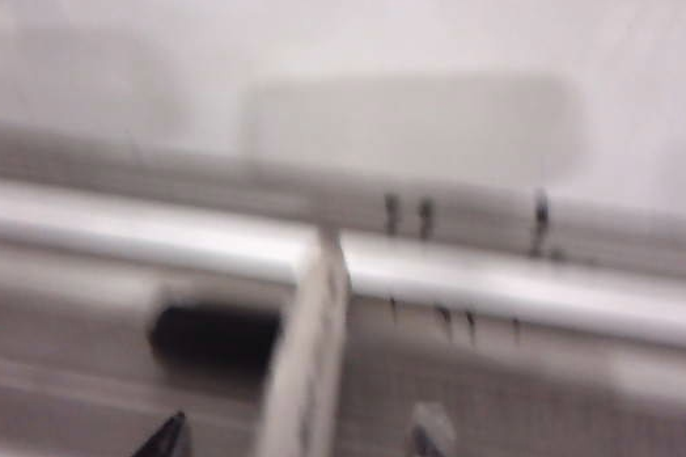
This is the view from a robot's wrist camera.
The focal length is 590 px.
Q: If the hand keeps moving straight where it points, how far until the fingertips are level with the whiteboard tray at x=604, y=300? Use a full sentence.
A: In the gripper's forward direction, the gap from the tips to the whiteboard tray at x=604, y=300 measures 47 mm.
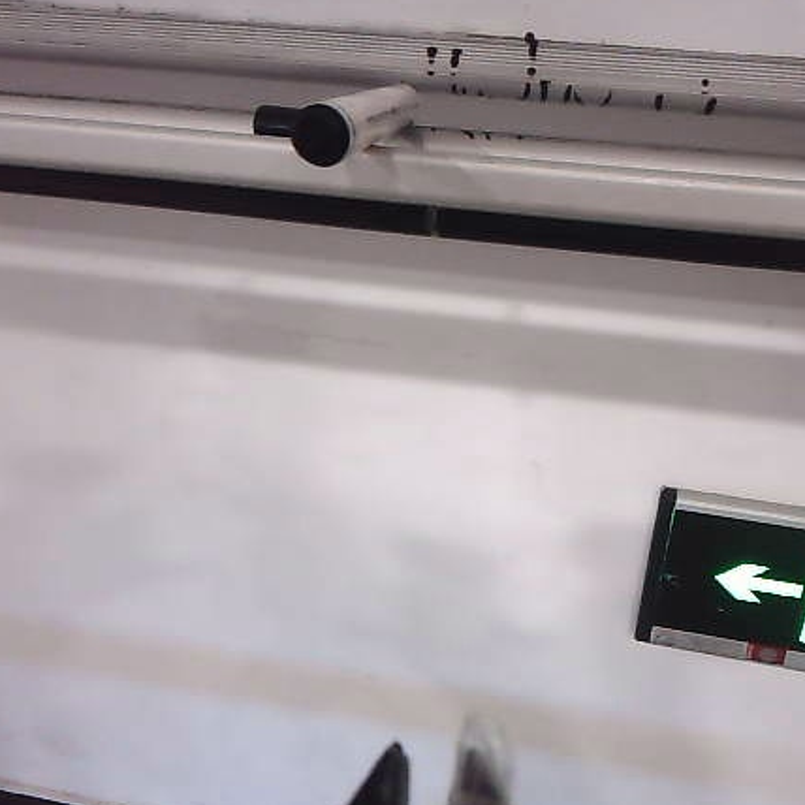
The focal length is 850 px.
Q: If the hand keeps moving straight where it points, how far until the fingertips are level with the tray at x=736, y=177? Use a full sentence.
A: In the gripper's forward direction, the gap from the tips to the tray at x=736, y=177 measures 197 mm.
